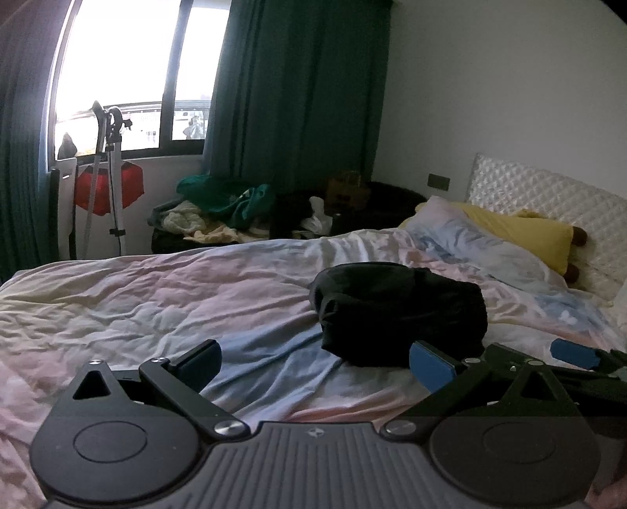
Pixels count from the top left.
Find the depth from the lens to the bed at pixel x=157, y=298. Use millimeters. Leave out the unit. 589
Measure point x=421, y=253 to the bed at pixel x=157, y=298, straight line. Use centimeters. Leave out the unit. 84.2
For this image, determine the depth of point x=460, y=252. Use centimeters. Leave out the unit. 100.9
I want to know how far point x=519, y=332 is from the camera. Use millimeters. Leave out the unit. 579
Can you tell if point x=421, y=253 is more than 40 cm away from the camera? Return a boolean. True
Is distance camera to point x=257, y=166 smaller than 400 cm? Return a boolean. True
